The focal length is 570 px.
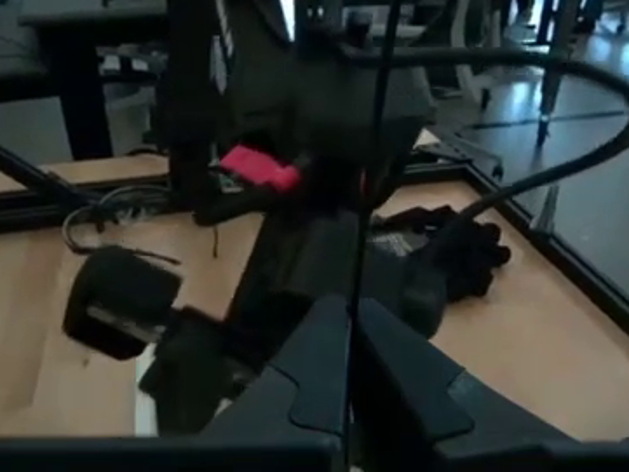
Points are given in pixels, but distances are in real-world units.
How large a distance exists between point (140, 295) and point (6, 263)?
0.44 m

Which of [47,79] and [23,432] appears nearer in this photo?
[23,432]

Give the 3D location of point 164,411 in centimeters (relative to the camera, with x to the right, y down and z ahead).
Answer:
(-6.5, 7.6, 24.4)

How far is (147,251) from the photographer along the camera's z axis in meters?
0.62

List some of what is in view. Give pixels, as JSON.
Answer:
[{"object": "thin dark strand", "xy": [359, 248]}]

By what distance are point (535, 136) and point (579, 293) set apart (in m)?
2.63

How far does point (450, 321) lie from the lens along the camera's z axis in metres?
0.54

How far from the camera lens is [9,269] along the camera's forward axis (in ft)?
1.93

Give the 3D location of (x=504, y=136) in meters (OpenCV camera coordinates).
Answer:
(0.992, -0.521, 2.979)

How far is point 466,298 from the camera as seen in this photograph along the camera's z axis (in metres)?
0.57

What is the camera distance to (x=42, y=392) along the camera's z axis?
452 millimetres

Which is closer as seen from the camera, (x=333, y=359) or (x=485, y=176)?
(x=333, y=359)

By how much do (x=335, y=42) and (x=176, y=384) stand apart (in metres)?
0.18

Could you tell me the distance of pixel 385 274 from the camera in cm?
23.3

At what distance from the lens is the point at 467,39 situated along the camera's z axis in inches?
91.06

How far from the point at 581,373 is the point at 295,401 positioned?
0.49 metres

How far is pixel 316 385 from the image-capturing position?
0.07 metres
